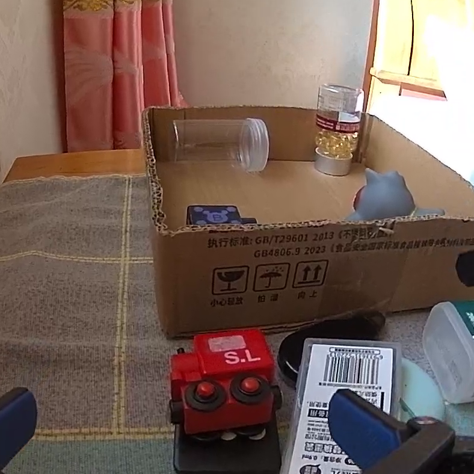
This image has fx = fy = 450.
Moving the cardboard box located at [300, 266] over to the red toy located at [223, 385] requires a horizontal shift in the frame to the left.
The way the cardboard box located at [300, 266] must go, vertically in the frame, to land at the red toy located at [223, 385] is down.
